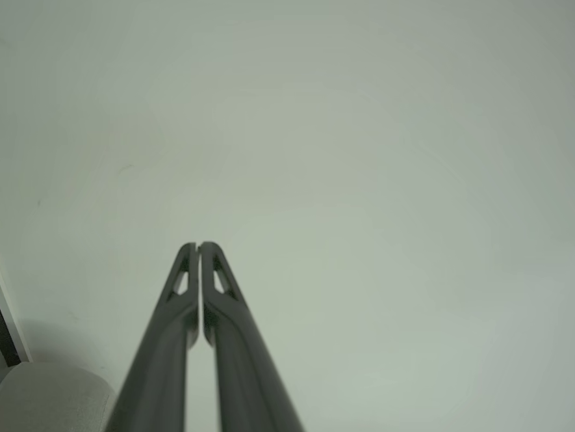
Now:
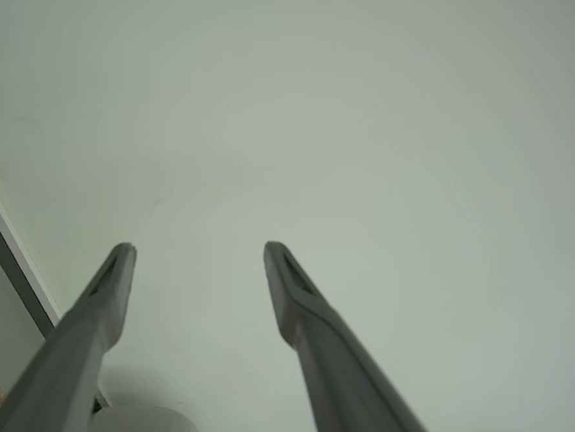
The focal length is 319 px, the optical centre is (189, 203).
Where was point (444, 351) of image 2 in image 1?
[355, 363]
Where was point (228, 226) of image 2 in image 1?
[191, 208]
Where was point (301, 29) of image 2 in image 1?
[314, 30]
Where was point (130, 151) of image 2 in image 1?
[109, 107]
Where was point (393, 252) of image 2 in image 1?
[336, 267]
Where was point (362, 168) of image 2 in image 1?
[331, 183]
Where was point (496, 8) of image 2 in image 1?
[494, 66]
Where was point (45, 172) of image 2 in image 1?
[9, 105]
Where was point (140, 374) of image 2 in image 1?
[67, 334]
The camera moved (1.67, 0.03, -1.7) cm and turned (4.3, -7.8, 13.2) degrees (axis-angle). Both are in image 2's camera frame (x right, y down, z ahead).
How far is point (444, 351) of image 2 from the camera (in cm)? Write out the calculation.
Match in image 1: (355, 363)
Lens distortion: too large to triangulate
Estimated depth ~ 66.7 cm
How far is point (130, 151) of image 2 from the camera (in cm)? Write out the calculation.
Match in image 1: (109, 107)
Lens distortion: small
Corrected for the turn = (109, 107) rotated by (-4.3, 7.8, -13.2) degrees = (138, 150)
Parallax in x = 138 - 130 = 8 px, too small to triangulate
Estimated depth ~ 52.6 cm
